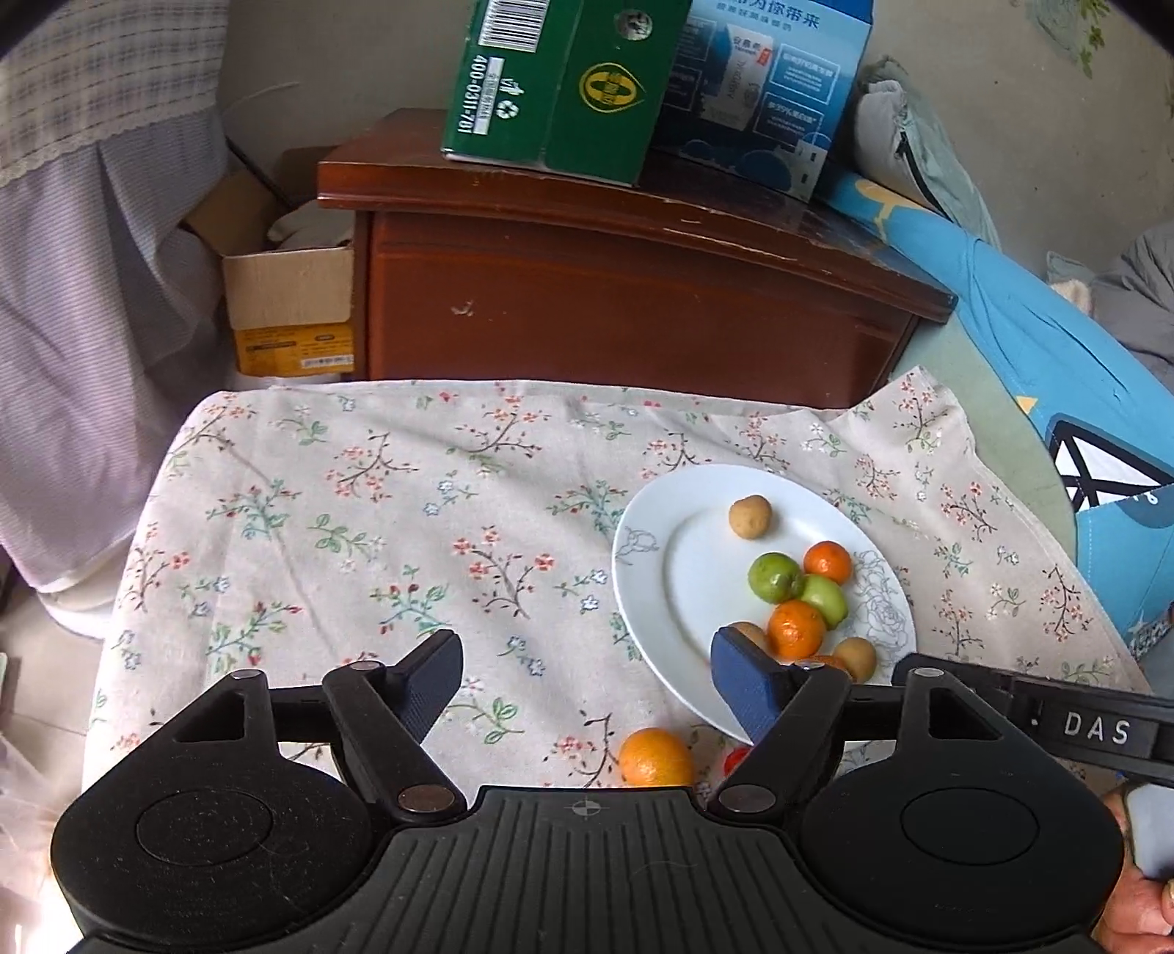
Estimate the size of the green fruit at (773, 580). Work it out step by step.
Actual span: about 2.7 cm
Edge pixels: (764, 600), (786, 556)
Span in pixels = sqrt((786 - 764)^2 + (600 - 556)^2) = 49 px
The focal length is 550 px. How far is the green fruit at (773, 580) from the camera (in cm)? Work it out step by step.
Depth = focal length * actual span / span in pixels = 550 * 2.7 / 49 = 30.3 cm
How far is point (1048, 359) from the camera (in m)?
0.291
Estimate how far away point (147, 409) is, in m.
0.357
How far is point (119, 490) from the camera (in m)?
0.377
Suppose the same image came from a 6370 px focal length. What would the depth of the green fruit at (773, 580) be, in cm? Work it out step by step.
Depth = focal length * actual span / span in pixels = 6370 * 2.7 / 49 = 351.0 cm
